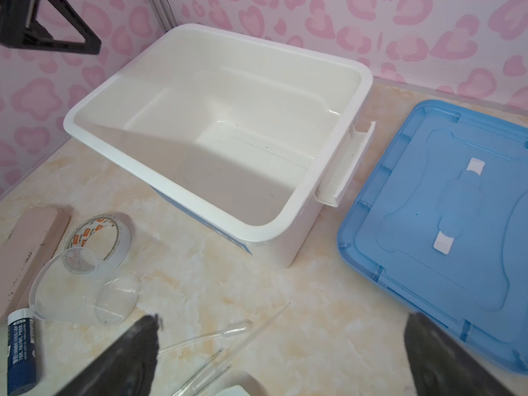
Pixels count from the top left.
If the tape roll rolls and bumps the blue lid, does the blue lid get pushed right or left as the camera sees it?
right
If a cover slid in from the right edge of the image, would the blue lid be hidden before or after the tape roll?
before
